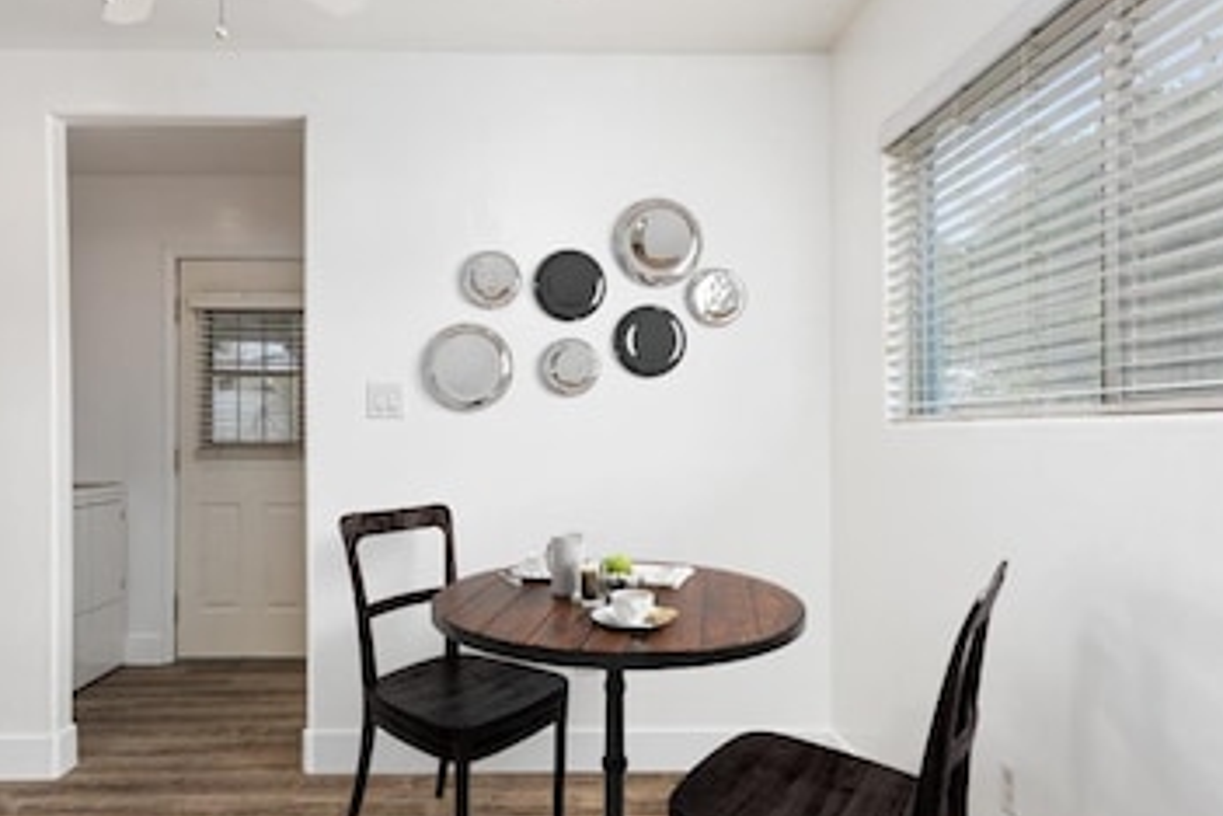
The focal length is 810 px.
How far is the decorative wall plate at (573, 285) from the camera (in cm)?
277.3
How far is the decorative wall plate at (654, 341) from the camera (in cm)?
278.5
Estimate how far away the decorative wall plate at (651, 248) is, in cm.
277.5
